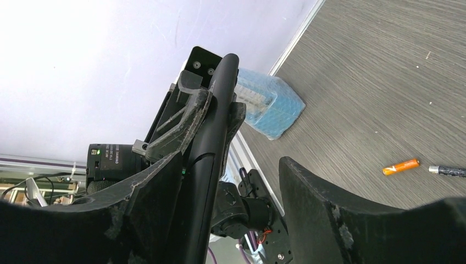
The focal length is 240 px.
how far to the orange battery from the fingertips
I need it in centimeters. 27.4cm in a straight line.
